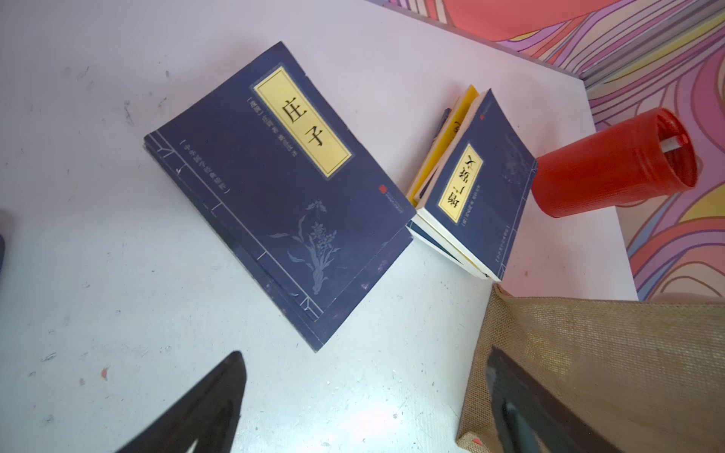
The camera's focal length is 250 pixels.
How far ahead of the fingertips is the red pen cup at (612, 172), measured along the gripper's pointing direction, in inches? 10.6
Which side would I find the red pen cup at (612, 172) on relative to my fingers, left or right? right
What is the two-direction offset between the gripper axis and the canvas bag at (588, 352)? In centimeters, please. right by 21.7, then down by 12.8
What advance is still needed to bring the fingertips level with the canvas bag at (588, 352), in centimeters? 10.3
